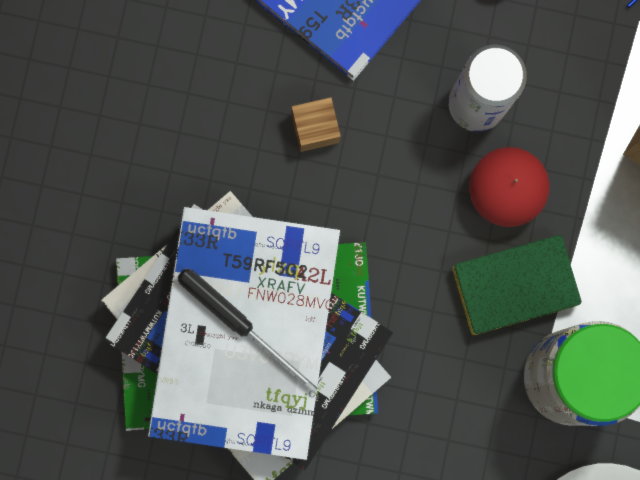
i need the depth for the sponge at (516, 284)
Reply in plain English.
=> The camera is 1.51 m from the sponge at (516, 284).
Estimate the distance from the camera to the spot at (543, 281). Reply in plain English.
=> The depth is 1.51 m.
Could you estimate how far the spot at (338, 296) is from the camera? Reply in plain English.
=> Its depth is about 1.52 m.
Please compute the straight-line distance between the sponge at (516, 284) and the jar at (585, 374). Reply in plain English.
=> 0.16 m or so.
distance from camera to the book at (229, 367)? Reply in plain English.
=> About 1.44 m from the camera.
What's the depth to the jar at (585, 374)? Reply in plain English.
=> Looks like 1.38 m.
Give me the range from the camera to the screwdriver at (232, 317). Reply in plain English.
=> Around 1.43 m.
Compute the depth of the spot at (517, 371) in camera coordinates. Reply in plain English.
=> Roughly 1.53 m.
